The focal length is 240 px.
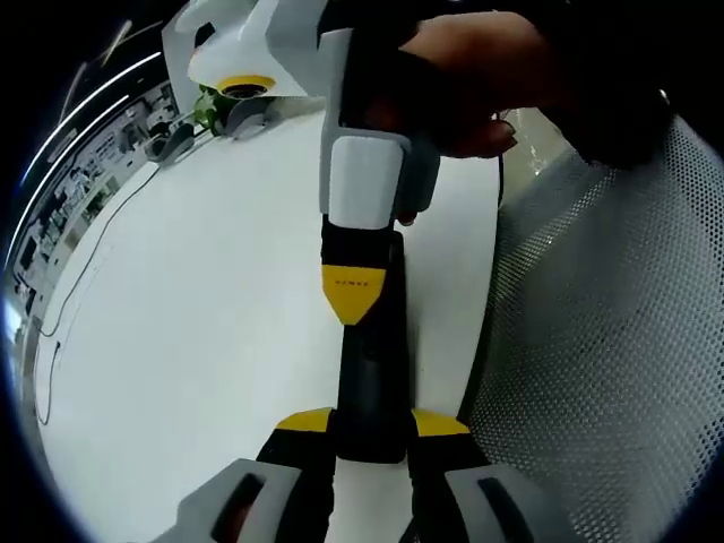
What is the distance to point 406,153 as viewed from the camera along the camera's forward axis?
6.5 centimetres

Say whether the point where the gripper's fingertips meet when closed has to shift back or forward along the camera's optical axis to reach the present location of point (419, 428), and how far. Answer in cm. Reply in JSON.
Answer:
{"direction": "back", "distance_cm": 3.4}

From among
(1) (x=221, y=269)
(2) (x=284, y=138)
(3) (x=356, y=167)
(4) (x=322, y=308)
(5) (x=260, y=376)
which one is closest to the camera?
(3) (x=356, y=167)

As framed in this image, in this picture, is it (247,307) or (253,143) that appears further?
(253,143)

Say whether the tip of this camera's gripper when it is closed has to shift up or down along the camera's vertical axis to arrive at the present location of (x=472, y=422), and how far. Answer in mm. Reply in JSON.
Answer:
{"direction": "down", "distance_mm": 29}

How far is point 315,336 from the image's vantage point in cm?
14.8

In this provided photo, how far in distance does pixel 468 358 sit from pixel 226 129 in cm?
56.3

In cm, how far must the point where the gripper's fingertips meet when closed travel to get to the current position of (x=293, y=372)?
4.8

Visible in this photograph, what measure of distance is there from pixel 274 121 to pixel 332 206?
20.79 inches

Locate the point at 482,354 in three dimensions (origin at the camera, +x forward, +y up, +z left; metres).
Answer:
(0.143, -0.043, -0.072)

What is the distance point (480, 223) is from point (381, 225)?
0.522ft

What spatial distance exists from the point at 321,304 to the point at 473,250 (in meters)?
0.127

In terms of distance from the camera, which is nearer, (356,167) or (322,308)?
(356,167)

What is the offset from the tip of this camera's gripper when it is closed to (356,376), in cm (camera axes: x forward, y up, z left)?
(-0.6, 0.6, 0.6)

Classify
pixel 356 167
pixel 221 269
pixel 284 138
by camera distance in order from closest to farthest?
pixel 356 167 → pixel 221 269 → pixel 284 138

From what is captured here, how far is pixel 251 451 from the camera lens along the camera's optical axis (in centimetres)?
10.7

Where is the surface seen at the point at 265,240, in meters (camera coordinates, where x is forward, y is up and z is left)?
(0.195, 0.044, 0.097)

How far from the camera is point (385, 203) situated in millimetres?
75

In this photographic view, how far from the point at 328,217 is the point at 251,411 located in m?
0.123

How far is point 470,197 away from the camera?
0.223m

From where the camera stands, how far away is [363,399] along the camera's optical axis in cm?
11.1

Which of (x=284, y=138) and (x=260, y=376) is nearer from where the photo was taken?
(x=260, y=376)

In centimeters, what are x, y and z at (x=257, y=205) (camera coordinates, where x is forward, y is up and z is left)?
(22.5, 9.1, 12.6)

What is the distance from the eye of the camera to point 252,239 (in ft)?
0.646

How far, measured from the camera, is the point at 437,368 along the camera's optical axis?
0.135m

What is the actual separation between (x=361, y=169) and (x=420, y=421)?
0.104m

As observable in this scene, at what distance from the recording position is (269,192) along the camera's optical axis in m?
0.236
